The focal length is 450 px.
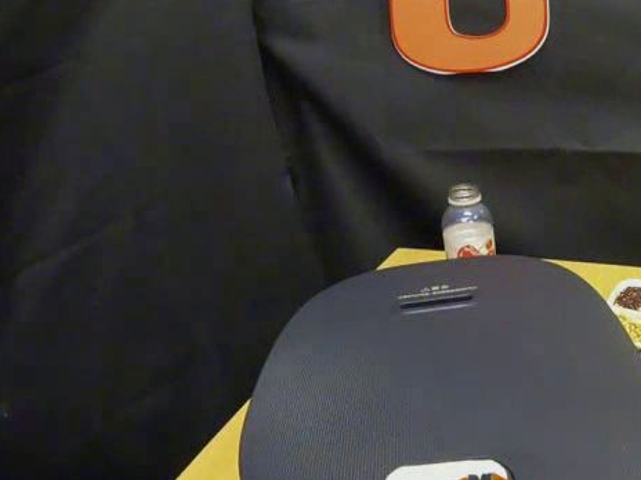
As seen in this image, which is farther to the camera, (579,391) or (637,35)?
(637,35)

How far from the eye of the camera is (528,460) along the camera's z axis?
12.9cm

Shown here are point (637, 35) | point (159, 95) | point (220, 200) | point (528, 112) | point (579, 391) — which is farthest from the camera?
point (220, 200)

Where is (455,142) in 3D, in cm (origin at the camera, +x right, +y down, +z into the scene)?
(22.1, -19.5, 72.4)

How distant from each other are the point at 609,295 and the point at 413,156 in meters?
0.447

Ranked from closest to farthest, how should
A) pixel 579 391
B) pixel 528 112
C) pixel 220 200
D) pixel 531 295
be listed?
pixel 579 391, pixel 531 295, pixel 528 112, pixel 220 200

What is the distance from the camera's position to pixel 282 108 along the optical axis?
0.905 meters

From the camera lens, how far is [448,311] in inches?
8.88

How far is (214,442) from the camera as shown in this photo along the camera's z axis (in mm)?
469

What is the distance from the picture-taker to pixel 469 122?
0.697 meters

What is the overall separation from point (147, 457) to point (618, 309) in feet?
3.074

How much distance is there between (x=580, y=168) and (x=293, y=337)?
600 mm

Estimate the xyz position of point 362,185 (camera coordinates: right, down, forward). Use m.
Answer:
(0.081, -0.123, 0.885)

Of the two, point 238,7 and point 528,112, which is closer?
point 528,112

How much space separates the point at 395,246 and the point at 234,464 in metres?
0.603

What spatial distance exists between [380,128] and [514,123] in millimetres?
249

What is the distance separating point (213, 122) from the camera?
2.712 ft

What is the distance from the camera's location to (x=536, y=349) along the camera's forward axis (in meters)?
0.179

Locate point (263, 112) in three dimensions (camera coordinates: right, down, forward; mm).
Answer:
(-136, -294, 884)

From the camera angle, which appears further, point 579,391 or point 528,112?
point 528,112

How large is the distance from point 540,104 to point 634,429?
2.099ft

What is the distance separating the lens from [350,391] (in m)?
0.195

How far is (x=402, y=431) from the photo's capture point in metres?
0.163
